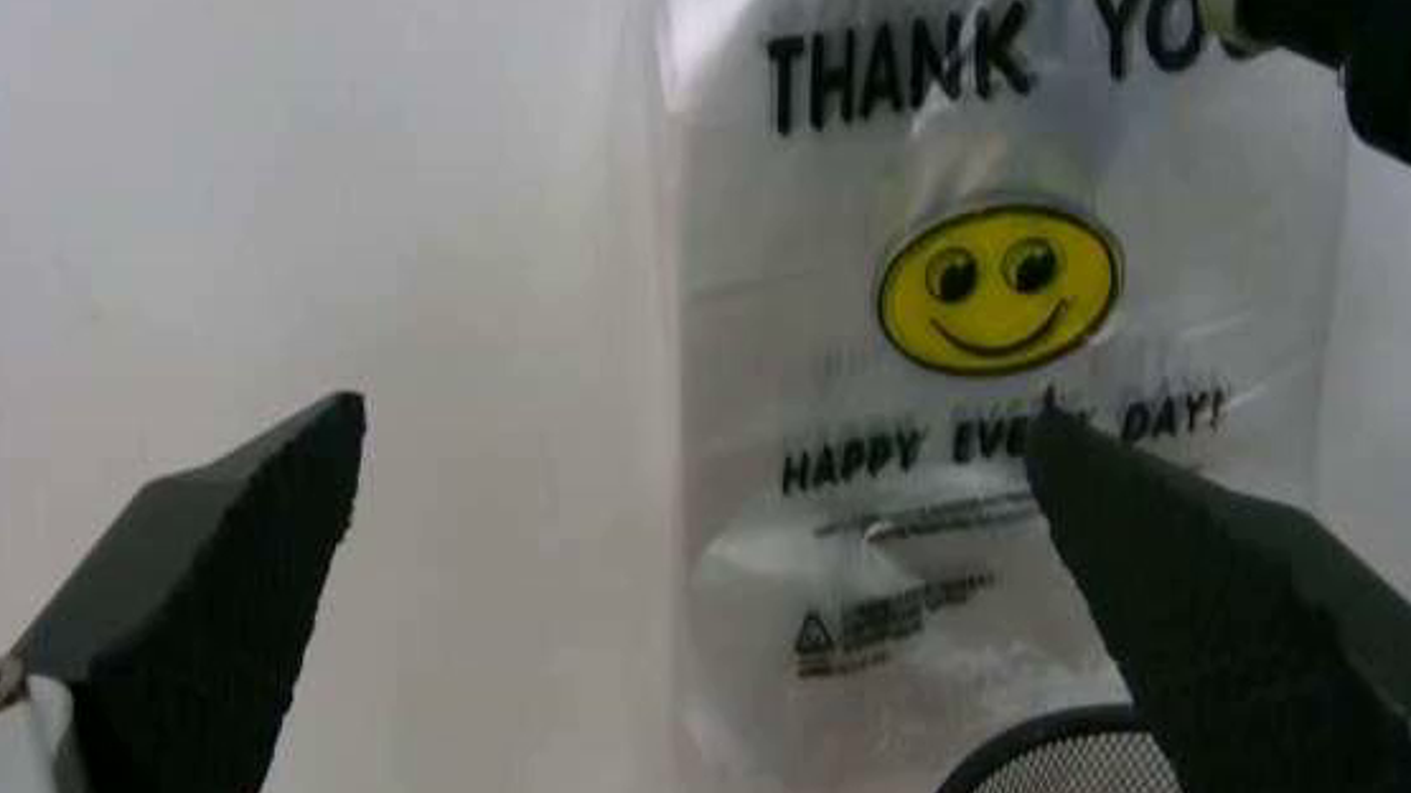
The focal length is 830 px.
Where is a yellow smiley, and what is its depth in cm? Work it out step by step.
Pixel: (1000, 288)
Edges: (878, 318), (1118, 263)
Size in pixels = √((1118 − 878)² + (318 − 263)²) = 246 px
Actual size ≈ 11.4 cm
Distance from the camera = focal length × actual size ÷ size in pixels = 830 × 11.4 ÷ 246 = 38.5 cm
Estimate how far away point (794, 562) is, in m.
0.396
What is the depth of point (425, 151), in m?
0.359
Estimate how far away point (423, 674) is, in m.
0.415
